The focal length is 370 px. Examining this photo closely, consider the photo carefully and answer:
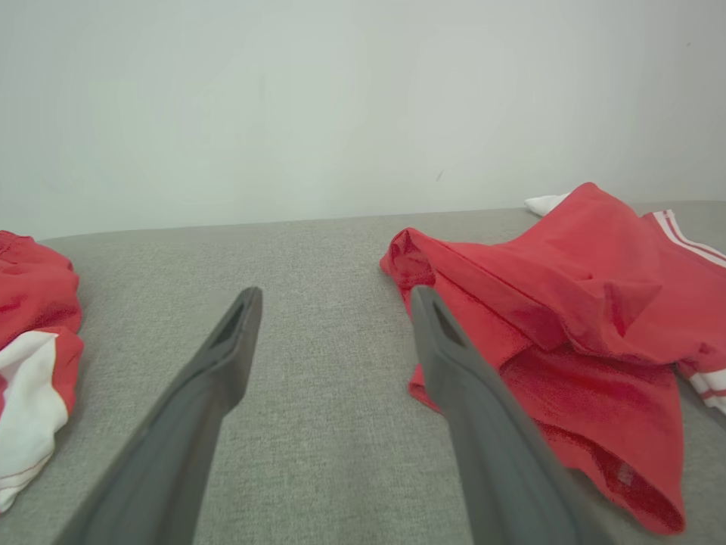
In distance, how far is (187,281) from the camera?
0.953 ft

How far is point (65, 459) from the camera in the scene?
0.528ft

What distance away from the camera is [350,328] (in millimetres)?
246

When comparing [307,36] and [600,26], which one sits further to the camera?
[600,26]

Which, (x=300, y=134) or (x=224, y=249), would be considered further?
(x=300, y=134)

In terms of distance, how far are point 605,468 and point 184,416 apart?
0.193 metres

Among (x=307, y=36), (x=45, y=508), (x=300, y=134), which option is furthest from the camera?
(x=300, y=134)

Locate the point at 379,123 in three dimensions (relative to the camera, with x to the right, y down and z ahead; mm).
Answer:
(23, -215, 538)

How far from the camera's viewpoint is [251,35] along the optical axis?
45.3 centimetres

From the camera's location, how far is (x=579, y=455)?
0.174m

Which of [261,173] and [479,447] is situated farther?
[261,173]

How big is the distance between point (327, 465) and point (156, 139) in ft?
1.618

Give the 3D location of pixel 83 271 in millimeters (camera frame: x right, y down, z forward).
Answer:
(-255, -2, 309)

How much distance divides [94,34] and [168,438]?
558mm

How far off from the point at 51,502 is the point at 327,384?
0.143 metres

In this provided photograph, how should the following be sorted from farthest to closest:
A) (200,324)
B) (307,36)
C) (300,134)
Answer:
(300,134) → (307,36) → (200,324)

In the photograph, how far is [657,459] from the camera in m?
0.176

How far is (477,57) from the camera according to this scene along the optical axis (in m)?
0.526

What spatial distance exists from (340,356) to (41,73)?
52.6 cm

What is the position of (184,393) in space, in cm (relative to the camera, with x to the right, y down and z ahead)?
(-3.5, 2.4, 6.7)

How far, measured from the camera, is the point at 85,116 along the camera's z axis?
0.449m

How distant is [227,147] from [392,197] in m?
0.262

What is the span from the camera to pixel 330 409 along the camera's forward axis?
0.194 m
